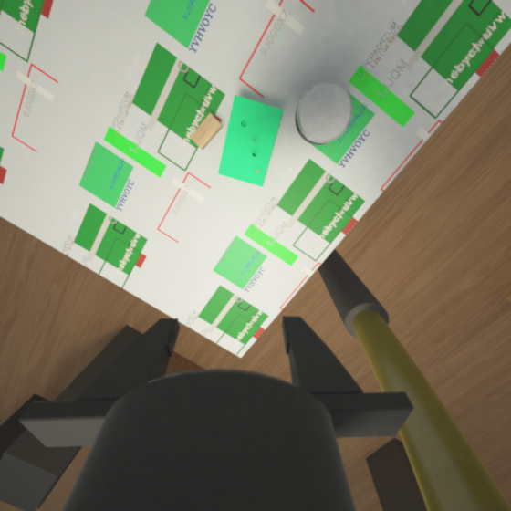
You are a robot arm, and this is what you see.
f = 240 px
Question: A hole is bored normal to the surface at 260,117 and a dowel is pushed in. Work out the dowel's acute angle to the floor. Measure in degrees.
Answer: 90

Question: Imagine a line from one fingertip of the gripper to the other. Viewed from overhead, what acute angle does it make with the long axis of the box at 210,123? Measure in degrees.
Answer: 44

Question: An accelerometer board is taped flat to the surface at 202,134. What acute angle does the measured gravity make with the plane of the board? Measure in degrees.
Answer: 90

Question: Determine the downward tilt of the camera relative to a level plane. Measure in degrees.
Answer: 70

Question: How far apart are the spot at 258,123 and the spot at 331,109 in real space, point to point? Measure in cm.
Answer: 11.3

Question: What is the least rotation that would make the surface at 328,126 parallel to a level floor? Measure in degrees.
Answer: 0

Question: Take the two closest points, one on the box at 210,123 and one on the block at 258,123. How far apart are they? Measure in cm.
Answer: 1.7

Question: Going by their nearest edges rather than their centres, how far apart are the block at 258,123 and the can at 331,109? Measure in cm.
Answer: 2.1

